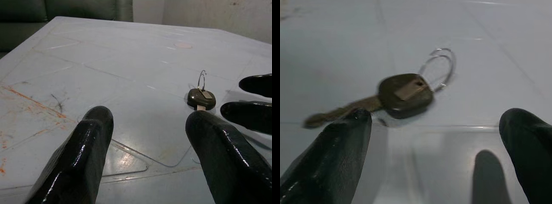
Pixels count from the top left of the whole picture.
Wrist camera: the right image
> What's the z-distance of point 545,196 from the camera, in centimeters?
approximately 6.9 cm
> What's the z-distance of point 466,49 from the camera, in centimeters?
approximately 18.6 cm
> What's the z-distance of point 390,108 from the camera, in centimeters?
approximately 11.9 cm
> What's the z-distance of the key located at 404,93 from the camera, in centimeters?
approximately 12.3 cm
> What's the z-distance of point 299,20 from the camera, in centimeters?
approximately 19.8 cm
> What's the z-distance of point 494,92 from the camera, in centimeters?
approximately 14.5 cm
